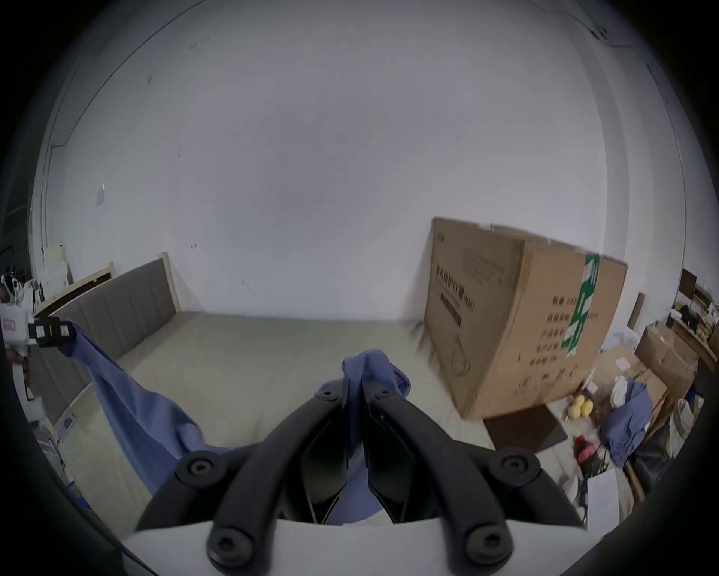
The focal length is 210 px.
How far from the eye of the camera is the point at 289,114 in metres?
0.715

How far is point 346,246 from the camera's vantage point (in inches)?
36.81

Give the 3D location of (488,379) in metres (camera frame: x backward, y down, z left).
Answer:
(-0.422, 0.218, -0.309)

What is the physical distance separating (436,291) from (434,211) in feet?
1.153

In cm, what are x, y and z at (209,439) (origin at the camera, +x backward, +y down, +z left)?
(-37.7, 40.1, 39.9)

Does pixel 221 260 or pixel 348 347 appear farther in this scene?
pixel 221 260

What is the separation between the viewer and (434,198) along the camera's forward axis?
84.4cm

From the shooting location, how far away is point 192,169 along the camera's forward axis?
2.581 ft

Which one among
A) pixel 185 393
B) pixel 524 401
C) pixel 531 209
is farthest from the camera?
pixel 531 209

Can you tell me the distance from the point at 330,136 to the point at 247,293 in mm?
863

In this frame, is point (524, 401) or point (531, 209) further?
point (531, 209)

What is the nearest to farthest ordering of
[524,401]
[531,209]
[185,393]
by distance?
[524,401] < [185,393] < [531,209]

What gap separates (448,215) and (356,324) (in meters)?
0.662

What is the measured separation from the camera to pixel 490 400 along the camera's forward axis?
44.7 centimetres

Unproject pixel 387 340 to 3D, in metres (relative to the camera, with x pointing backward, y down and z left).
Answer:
(-0.874, 0.219, -0.117)

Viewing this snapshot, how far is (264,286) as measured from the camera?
1011 mm

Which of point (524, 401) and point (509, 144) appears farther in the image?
point (509, 144)

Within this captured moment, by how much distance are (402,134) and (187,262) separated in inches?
51.75

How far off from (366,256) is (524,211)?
33.47 inches

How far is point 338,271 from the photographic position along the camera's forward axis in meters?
0.976

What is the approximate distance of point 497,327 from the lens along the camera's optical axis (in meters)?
0.398

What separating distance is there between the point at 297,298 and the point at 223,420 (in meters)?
0.670

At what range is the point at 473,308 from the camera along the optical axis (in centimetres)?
52.0
